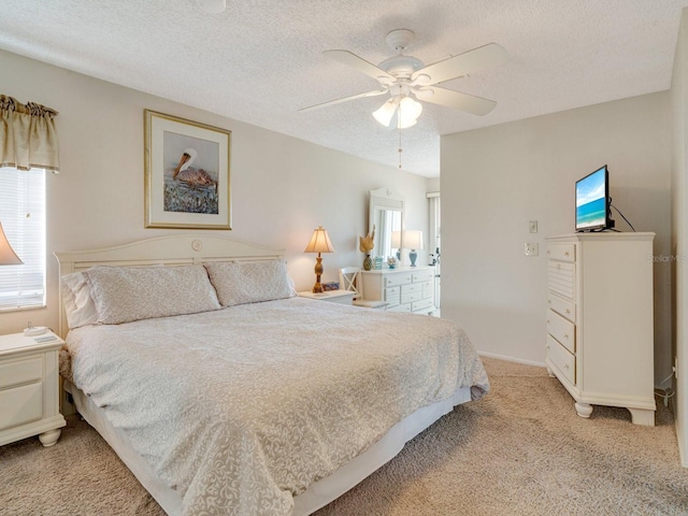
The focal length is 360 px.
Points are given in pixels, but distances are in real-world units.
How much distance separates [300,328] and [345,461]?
2.94 ft

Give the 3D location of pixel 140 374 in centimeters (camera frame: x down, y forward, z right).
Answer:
(50, 158, -88)

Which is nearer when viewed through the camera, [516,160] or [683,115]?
[683,115]

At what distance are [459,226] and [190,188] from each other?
2779 mm

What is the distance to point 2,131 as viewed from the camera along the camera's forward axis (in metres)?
2.27

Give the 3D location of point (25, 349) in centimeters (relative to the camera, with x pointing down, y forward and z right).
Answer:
(50, 199, -174)

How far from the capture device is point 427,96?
7.24 feet

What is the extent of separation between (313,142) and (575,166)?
2.73 meters

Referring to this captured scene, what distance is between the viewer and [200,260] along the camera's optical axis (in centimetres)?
323

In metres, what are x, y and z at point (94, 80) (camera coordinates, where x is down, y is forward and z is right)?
(-1.31, 2.68, -1.84)

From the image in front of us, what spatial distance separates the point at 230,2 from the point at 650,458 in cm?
328

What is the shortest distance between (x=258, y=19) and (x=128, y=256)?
193cm

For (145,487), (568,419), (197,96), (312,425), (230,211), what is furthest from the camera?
(230,211)

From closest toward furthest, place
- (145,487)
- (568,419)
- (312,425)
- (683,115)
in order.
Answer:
1. (312,425)
2. (145,487)
3. (683,115)
4. (568,419)

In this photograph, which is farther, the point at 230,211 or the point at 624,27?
the point at 230,211

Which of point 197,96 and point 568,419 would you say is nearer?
point 568,419

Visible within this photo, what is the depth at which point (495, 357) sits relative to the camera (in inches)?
149

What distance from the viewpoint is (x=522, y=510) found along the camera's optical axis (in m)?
1.59

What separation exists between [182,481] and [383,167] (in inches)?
191

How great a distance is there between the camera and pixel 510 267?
12.2 ft

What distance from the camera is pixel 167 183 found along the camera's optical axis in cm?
308

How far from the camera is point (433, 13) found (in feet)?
6.29

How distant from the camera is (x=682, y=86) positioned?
1999 mm
